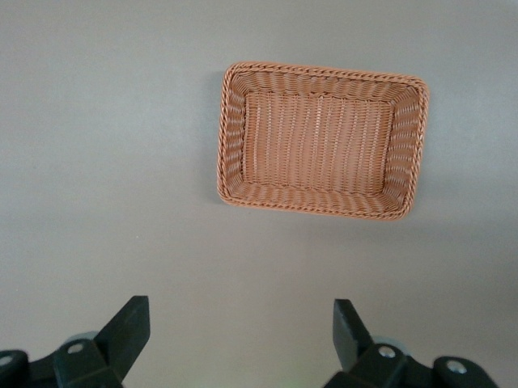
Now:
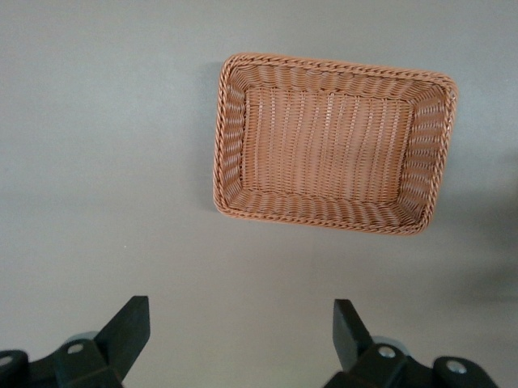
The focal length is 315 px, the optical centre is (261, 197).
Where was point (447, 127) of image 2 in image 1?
[421, 122]
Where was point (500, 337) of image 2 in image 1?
[484, 319]
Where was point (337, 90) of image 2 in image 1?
[326, 93]
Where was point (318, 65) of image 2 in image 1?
[307, 71]
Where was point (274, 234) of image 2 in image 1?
[272, 223]
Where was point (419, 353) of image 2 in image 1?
[409, 336]
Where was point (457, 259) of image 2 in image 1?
[440, 245]
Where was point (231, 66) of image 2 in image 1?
[233, 73]
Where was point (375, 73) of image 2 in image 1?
[357, 76]
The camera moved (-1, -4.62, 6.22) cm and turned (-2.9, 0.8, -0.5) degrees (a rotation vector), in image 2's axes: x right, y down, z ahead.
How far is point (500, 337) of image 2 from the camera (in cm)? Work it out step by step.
Match in image 1: (484, 319)
Lens distortion: small
With the camera's turn undone = (484, 319) rotated by (2.9, -0.8, 0.5) degrees = (473, 302)
Parallax in y = 302 - 337 = -35 px
Pixels from centre = 302 - 197 = 105 px
Depth = (focal length * move down - pixels from centre * move ahead) / parallax = (315 * (-4.62) - 105 * 6.22) / (-35) = (-1455.3 - 653.1) / (-35) = -2108.4 / (-35) = 60.2 cm
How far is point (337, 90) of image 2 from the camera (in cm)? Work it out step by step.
Match in image 1: (326, 93)
Lens distortion: small
With the camera's turn undone = (326, 93) rotated by (2.9, -0.8, 0.5) degrees = (324, 76)
Parallax in y = 76 - 90 = -14 px
Pixels from centre = 76 - 197 = -121 px
Depth = (focal length * move down - pixels from centre * move ahead) / parallax = (315 * (-4.62) - (-121) * 6.22) / (-14) = (-1455.3 - (-752.62)) / (-14) = -702.68 / (-14) = 50.2 cm
